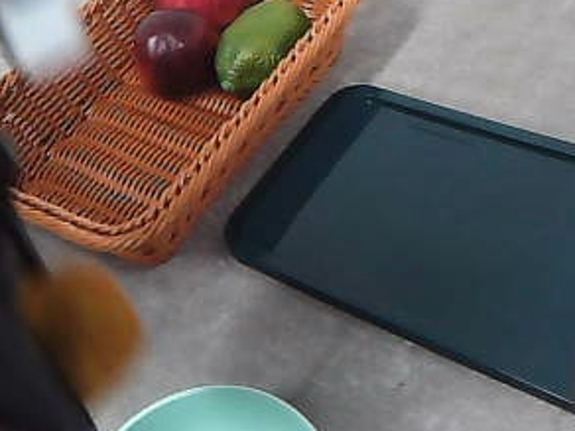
**Find the real distance, not the image one, between the spot at 211,50 and the dark flat plate at 491,241.**
231 millimeters

**Compared with the yellow-brown fruit at 83,331, is the dark flat plate at 491,241 farther from the camera?**
Yes

**Depth estimate for the spot at 18,46, please.**
285 millimeters

**At what distance from the camera does the spot at 211,50 appear?**
607 millimeters

**Estimate how far from the lens the spot at 99,8 is.**
639 millimeters

**Distance of the spot at 243,99 relative to the spot at 18,46?**
331 millimeters

**between the spot at 237,333 and the spot at 243,99 which is further from camera**
The spot at 243,99

**What is the depth value of the spot at 63,107?**
630 millimeters

